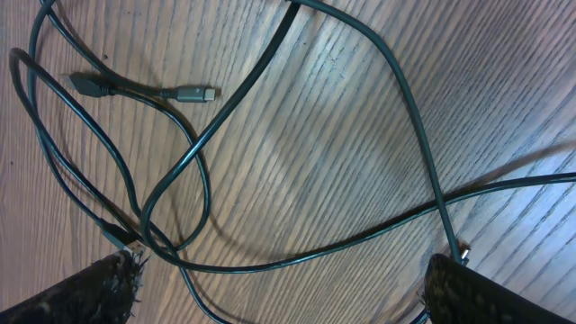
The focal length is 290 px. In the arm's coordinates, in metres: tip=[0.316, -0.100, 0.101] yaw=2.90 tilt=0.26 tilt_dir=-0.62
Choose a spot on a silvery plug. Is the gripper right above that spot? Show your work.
Silvery plug: pixel (194, 93)
Where the gripper would land: (326, 161)
Offset right in the picture ≈ -0.090 m
Offset up in the picture ≈ 0.043 m
Picture right, in the arm's axes = (cos(yaw), sin(yaw)) = (cos(2.90), sin(2.90)) = (-0.971, 0.239)
Picture up, in the arm's axes = (-sin(yaw), cos(yaw)) = (-0.239, -0.971)
Move = offset right × picture right + offset up × picture up = -0.090 × (-0.971, 0.239) + 0.043 × (-0.239, -0.971) = (0.077, -0.063) m
Target = tip + move = (0.316, -0.100) + (0.077, -0.063) = (0.393, -0.163) m
Length of the move = √(0.077² + (-0.063)²) = 0.099 m
Lined up (within 0.02 m)? 0.099 ≥ 0.02, so no
